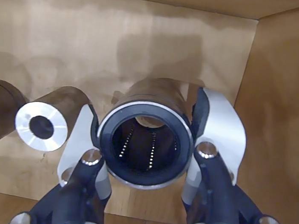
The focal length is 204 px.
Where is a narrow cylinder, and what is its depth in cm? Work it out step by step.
Location: (41, 125)
Edges: (29, 146), (66, 86)
Size in the image = sqrt((66 - 29)^2 + (146 - 86)^2) = 70 px
Actual size: about 5.4 cm
Depth = focal length * actual size / size in the image = 204 * 5.4 / 70 = 15.7 cm
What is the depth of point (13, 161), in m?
0.206
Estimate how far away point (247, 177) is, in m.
0.139
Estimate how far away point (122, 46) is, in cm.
16.7
